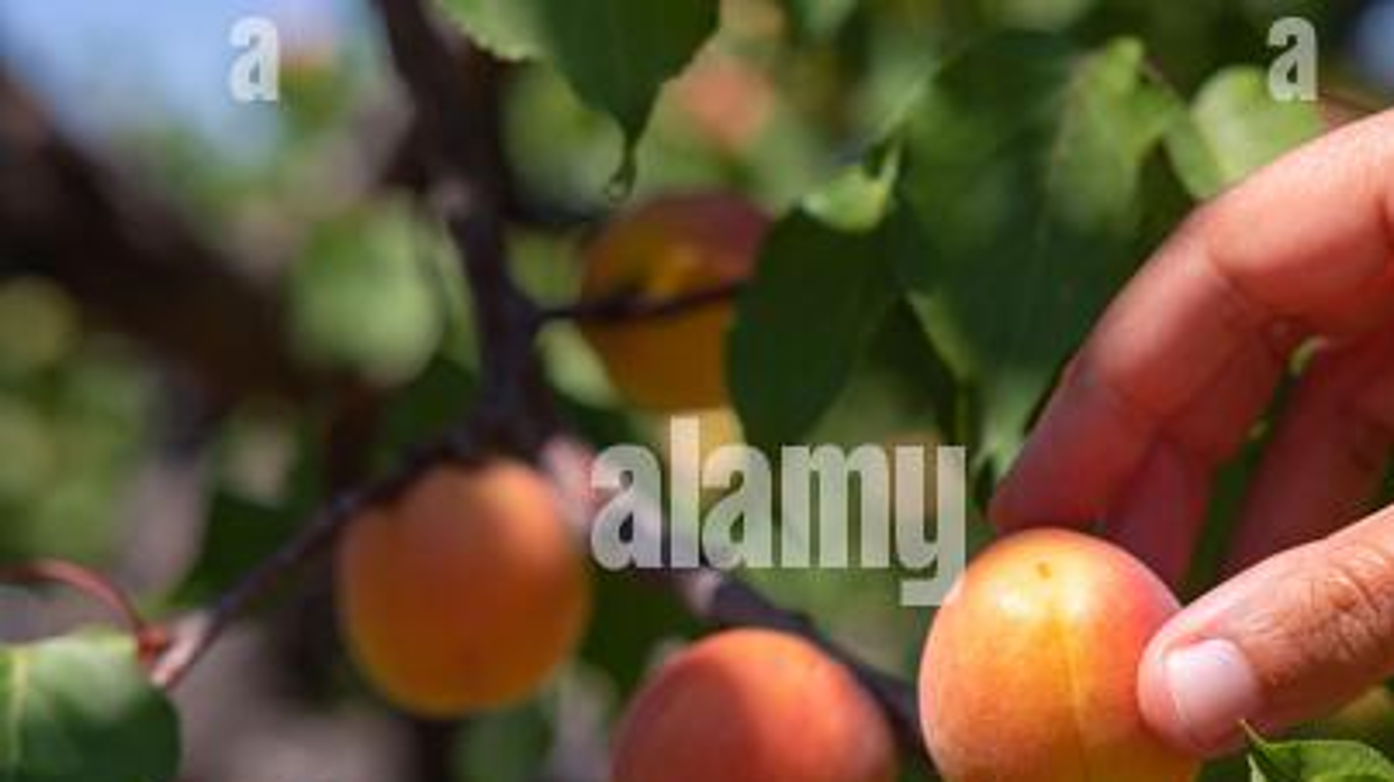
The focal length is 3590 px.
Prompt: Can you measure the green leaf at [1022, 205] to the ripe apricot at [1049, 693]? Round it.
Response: 12 cm

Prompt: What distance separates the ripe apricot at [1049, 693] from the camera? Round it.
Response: 53 cm

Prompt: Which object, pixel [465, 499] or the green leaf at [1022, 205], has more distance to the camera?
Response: Pixel [465, 499]

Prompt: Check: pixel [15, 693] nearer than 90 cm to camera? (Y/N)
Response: Y

